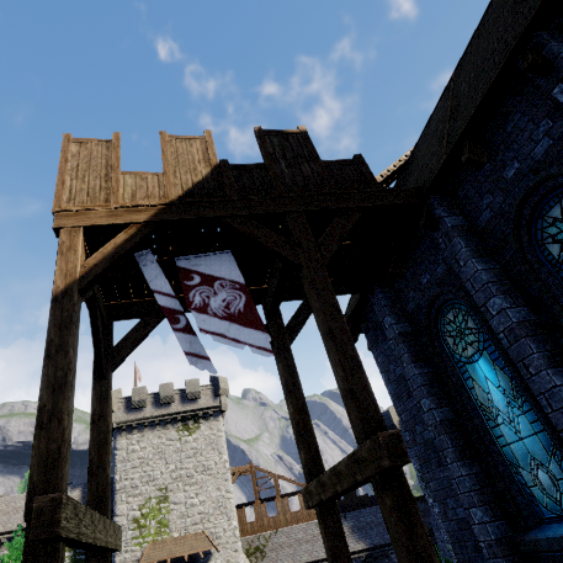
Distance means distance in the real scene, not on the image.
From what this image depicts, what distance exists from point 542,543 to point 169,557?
3205 centimetres

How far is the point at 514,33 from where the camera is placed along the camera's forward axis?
19.0 feet

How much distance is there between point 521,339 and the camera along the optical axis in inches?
248

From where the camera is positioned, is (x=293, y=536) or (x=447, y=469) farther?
(x=293, y=536)

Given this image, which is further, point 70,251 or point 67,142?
point 67,142

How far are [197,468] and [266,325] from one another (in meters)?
31.2

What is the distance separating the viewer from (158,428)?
119 feet

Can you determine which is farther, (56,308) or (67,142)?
(67,142)

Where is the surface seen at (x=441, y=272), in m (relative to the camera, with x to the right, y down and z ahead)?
(3.18, -0.22, 8.40)

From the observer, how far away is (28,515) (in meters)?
3.98

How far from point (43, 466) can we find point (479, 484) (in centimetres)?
740

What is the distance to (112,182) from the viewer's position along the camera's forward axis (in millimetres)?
6767

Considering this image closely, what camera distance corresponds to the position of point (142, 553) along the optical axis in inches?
1236

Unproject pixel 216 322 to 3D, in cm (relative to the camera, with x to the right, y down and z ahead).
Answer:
(-106, 61, 613)

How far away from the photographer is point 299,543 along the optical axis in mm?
34961

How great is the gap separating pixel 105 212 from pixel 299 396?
5.20m

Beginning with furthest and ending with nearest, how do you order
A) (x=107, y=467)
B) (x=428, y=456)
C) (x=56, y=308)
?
1. (x=428, y=456)
2. (x=107, y=467)
3. (x=56, y=308)

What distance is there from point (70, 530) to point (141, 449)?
116ft

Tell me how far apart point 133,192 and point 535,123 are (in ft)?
21.2

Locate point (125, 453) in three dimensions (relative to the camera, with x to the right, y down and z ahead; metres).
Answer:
(-14.01, 15.06, 34.78)

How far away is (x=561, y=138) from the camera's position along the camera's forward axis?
5.71 m

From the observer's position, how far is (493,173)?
684cm

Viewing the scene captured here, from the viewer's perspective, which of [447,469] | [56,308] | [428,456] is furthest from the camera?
[428,456]
